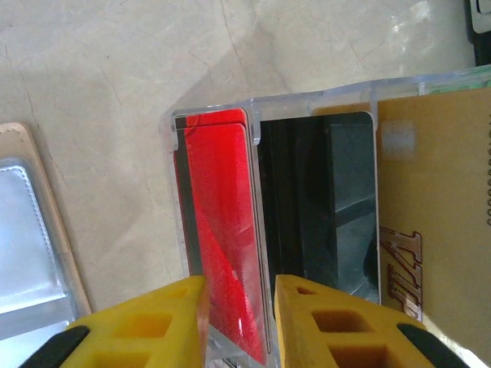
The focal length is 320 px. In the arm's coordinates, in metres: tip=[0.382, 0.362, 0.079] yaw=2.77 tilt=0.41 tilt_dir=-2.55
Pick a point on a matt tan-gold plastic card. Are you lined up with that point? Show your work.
Matt tan-gold plastic card: at (444, 221)
Where the gripper would land: (227, 264)
Error right in the picture ~ 0.044 m
Error up in the picture ~ 0.025 m
Picture right, in the arm's axes = (cos(yaw), sin(yaw)) = (cos(2.77), sin(2.77)) = (-0.932, 0.363)
Picture up, in the arm's axes = (-sin(yaw), cos(yaw)) = (-0.363, -0.932)
Move = error right * picture right + error up * picture up = 0.044 * (-0.932, 0.363) + 0.025 * (-0.363, -0.932) = (-0.050, -0.007) m
Goal = tip + move = (0.382, 0.362) + (-0.050, -0.007) = (0.332, 0.355) m
Distance to move = sqrt((-0.050)**2 + (-0.007)**2) = 0.050 m
Lined up (within 0.02 m)? 0.050 >= 0.02, so no
